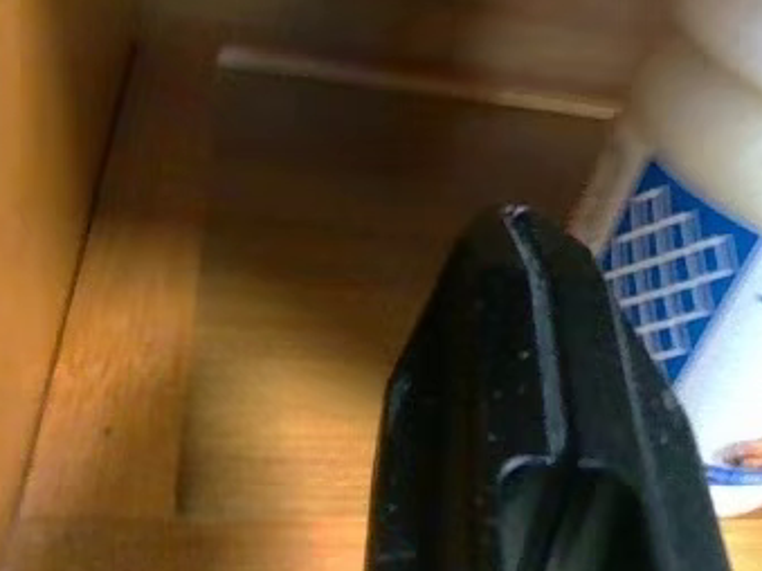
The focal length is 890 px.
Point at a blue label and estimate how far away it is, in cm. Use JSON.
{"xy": [673, 257], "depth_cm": 14.1}
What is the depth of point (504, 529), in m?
0.07
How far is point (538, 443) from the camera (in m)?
0.07
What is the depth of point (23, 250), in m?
0.11
